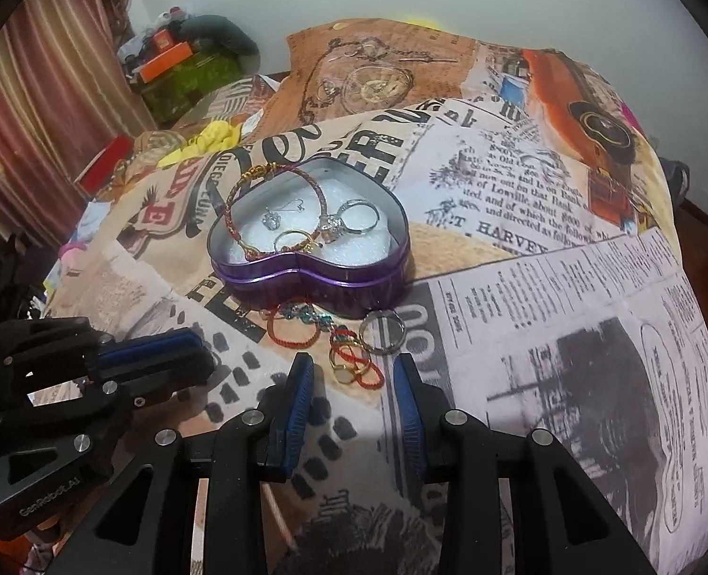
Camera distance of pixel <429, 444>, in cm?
Roughly 6.9 centimetres from the viewpoint.

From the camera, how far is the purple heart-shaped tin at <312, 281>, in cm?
It's about 13.0 centimetres away.

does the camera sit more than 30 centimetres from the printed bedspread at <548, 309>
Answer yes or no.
No

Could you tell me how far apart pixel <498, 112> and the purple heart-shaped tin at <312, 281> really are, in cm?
Roughly 30.8 centimetres in a straight line.

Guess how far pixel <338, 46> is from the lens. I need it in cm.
Looks like 41.2 centimetres.

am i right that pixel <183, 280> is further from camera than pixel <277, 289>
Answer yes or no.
Yes

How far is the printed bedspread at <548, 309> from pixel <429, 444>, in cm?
That's roughly 10.3 centimetres.

